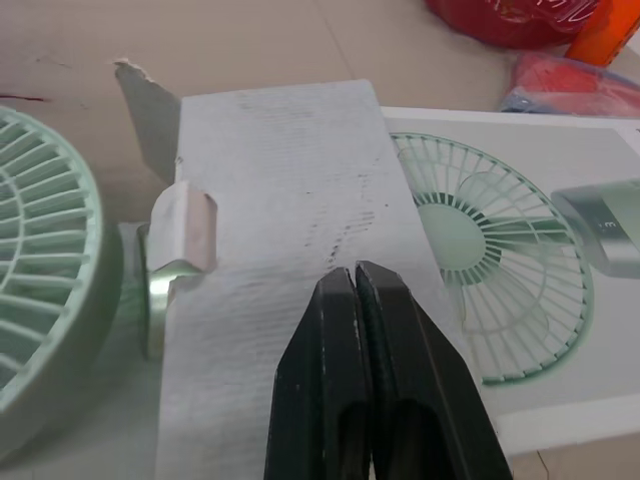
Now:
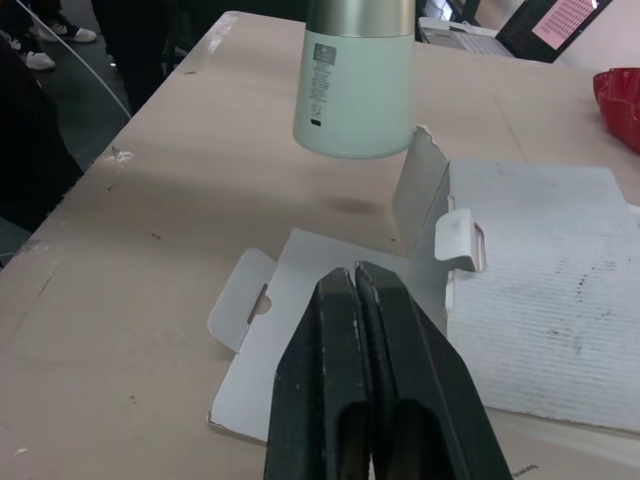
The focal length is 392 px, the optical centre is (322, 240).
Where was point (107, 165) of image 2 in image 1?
out of view
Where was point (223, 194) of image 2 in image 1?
out of view
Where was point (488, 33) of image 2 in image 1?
out of view
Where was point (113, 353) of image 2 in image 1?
out of view
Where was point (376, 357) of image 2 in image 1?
on the gripper
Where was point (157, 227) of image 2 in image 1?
out of view
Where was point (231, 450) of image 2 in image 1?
out of view
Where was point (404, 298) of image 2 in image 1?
on the gripper
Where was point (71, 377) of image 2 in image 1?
out of view
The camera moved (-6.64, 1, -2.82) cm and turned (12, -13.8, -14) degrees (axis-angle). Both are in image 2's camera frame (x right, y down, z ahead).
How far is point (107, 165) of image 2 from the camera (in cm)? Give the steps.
Match in image 1: out of view, so can't triangulate
Depth by eye ≈ 31.4 cm
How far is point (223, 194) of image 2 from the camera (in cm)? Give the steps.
Match in image 1: out of view, so can't triangulate
Depth by eye ≈ 30.8 cm
